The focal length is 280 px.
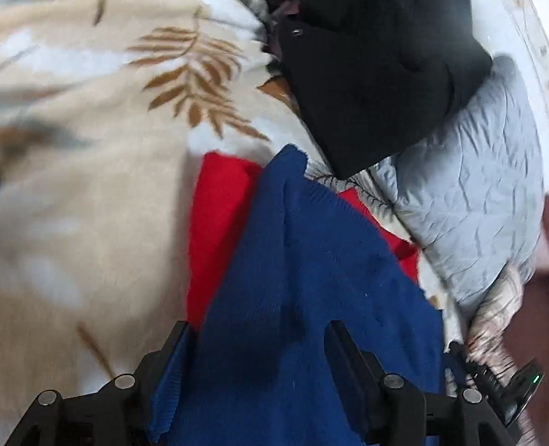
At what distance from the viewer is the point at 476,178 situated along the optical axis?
34.3cm

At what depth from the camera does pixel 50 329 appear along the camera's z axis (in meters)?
0.08

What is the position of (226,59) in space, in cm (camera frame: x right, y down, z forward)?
(-3.9, -14.4, 21.5)

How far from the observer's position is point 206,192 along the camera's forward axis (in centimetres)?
14.9

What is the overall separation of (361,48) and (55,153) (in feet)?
0.97

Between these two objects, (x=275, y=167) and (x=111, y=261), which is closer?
(x=111, y=261)

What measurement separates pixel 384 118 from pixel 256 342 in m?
0.27

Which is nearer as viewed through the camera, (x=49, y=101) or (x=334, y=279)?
(x=49, y=101)

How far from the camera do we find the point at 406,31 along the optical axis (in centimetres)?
24.8

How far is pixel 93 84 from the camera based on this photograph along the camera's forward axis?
118 millimetres

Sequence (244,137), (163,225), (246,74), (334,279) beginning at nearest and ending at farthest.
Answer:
(163,225)
(334,279)
(244,137)
(246,74)

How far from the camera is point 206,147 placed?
0.18 metres

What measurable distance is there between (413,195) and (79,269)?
0.38 m

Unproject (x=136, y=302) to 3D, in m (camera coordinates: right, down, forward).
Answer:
(-0.062, 0.035, 0.112)

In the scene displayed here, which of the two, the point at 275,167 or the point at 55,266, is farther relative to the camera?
the point at 275,167

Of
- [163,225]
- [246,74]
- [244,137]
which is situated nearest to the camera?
[163,225]

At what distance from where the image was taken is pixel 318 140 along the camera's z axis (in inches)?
11.66

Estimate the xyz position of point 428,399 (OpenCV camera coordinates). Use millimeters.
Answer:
(50, 54, 66)

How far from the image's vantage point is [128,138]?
5.40 inches

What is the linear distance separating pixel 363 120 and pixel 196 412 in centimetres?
29.6

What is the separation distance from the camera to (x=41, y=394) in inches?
2.07

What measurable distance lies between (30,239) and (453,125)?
17.89 inches

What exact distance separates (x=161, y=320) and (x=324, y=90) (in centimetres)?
27.3
